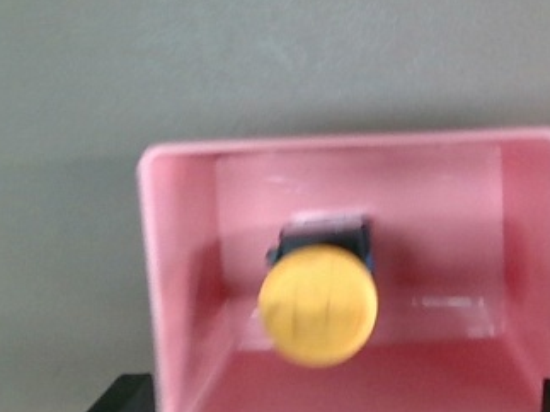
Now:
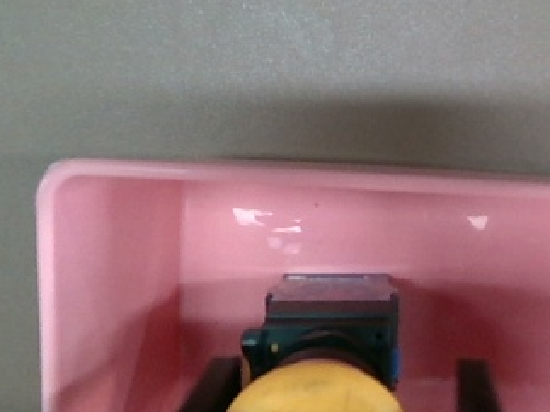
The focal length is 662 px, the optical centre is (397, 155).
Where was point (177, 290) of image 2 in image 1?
[218, 239]
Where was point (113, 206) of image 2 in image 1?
[178, 178]
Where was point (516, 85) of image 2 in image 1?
[437, 75]
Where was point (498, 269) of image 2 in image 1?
[437, 204]
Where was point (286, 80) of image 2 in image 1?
[278, 88]
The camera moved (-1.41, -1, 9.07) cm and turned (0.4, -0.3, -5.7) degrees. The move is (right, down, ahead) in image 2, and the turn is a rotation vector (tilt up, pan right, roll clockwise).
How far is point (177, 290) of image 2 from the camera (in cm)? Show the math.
In image 1: (218, 239)
Lens distortion: small
Corrected for the turn = (218, 239) rotated by (-0.4, 0.3, 5.7) degrees = (214, 226)
Shift in y = 226 - 290 = -64 px
Pixels from centre = 226 - 155 = 71 px
Depth = (focal length · move down - pixels from centre · move ahead) / shift = (662 · (-1) - 71 · 9.07) / (-64) = (-662 - 643.97) / (-64) = -1305.97 / (-64) = 20.4 cm
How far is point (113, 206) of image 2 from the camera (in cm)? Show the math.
In image 1: (178, 178)
Lens distortion: small
Corrected for the turn = (178, 178) rotated by (-0.4, 0.3, 5.7) degrees = (180, 161)
Shift in x = 180 - 113 = 67 px
Pixels from centre = 180 - 397 = -217 px
Depth = (focal length · move right - pixels from centre · move ahead) / shift = (662 · (-1.41) - (-217) · 9.07) / 67 = (-933.42 - (-1968.19)) / 67 = 1034.77 / 67 = 15.4 cm
